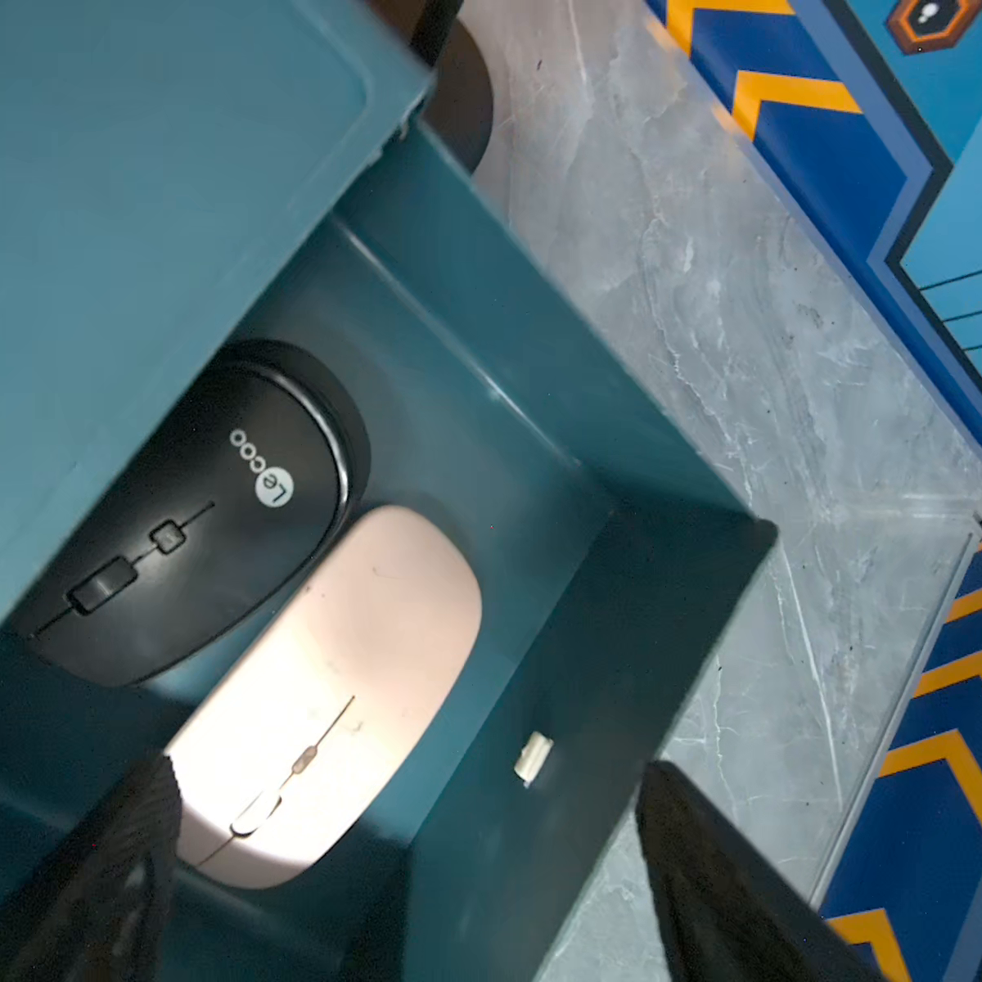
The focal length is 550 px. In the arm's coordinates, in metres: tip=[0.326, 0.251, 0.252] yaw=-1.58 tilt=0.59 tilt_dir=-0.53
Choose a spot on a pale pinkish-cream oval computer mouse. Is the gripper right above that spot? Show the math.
Pale pinkish-cream oval computer mouse: pixel (322, 707)
Where the gripper would land: (362, 674)
Error right in the image ≈ -0.012 m
Error up in the image ≈ -0.007 m
Image right, in the arm's axes = (cos(yaw), sin(yaw)) = (cos(-1.58), sin(-1.58)) = (-0.009, -1.000)
Image up, in the arm's axes = (-sin(yaw), cos(yaw)) = (1.000, -0.009)
Move = error right * image right + error up * image up = -0.012 * (-0.009, -1.000) + (-0.007) * (1.000, -0.009) = (-0.007, 0.012) m
Target = tip + move = (0.326, 0.251) + (-0.007, 0.012) = (0.319, 0.263) m
Distance to move = sqrt((-0.007)^2 + 0.012^2) = 0.014 m
Lined up (within 0.02 m)? 0.014 < 0.02, so yes
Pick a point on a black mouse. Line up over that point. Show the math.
Black mouse: pixel (224, 509)
Where the gripper would land: (362, 674)
Error right in the image ≈ -0.038 m
Error up in the image ≈ 0.046 m
Image right, in the arm's axes = (cos(yaw), sin(yaw)) = (cos(-1.58), sin(-1.58)) = (-0.009, -1.000)
Image up, in the arm's axes = (-sin(yaw), cos(yaw)) = (1.000, -0.009)
Move = error right * image right + error up * image up = -0.038 * (-0.009, -1.000) + 0.046 * (1.000, -0.009) = (0.046, 0.038) m
Target = tip + move = (0.326, 0.251) + (0.046, 0.038) = (0.372, 0.289) m
Distance to move = sqrt(0.046^2 + 0.038^2) = 0.060 m
Lined up already (within 0.02 m)? 0.060 >= 0.02, so no
